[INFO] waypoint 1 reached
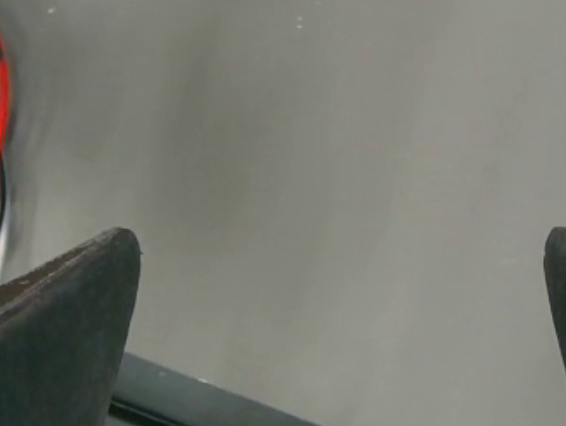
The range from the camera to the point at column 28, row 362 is 4.1 inches.
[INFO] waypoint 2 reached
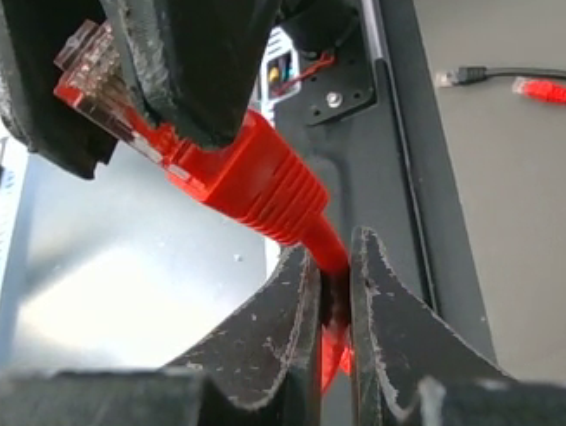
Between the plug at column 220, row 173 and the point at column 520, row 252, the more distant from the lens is the point at column 520, row 252.
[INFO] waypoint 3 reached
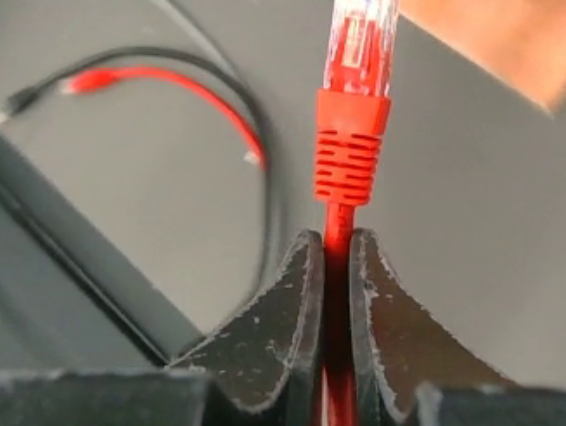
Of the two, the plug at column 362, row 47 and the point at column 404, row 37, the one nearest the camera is the plug at column 362, row 47.
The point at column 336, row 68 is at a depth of 5.1 inches.
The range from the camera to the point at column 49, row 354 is 21.2 inches.
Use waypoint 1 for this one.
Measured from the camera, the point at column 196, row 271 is 17.9 inches away.
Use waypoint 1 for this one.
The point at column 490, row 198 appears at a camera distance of 16.7 inches.
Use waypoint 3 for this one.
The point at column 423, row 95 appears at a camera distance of 18.3 inches.
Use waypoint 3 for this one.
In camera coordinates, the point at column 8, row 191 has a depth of 22.9 inches.
